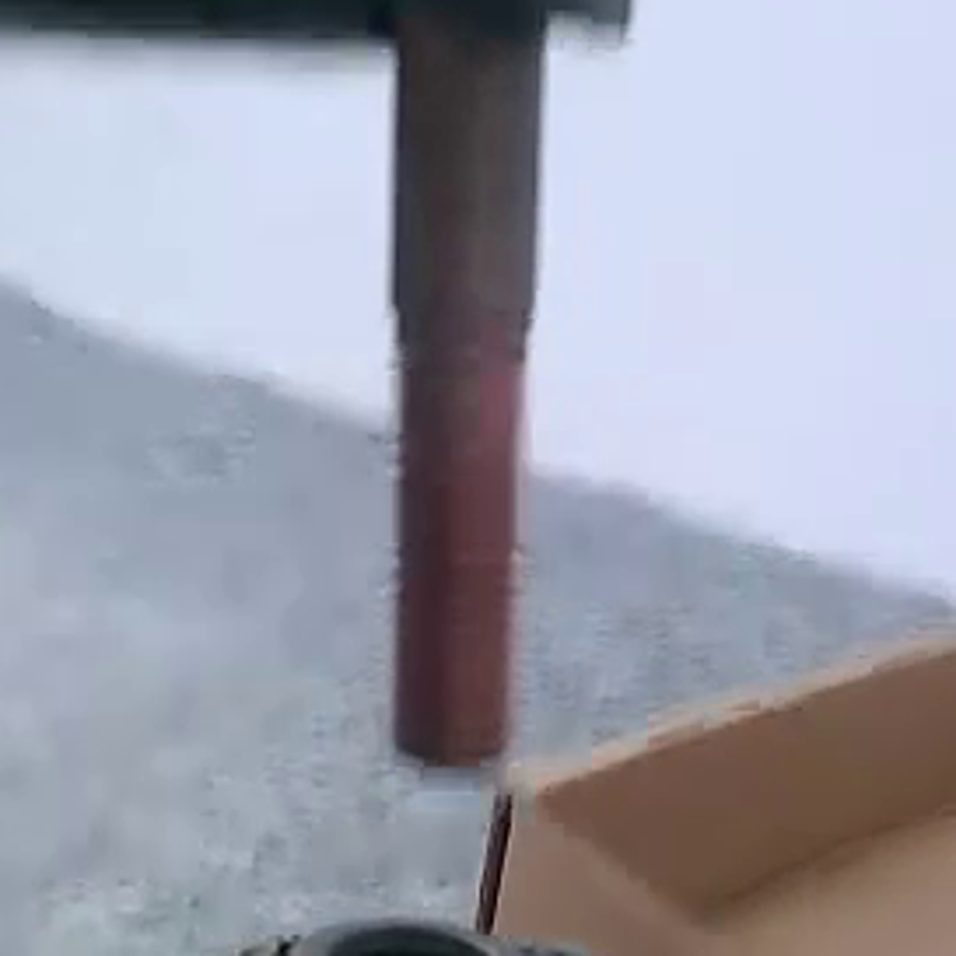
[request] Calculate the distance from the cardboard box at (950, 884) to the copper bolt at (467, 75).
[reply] 10.1 in
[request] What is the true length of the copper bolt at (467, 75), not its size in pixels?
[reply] 1.9 in
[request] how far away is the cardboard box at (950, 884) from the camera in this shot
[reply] 12.5 in
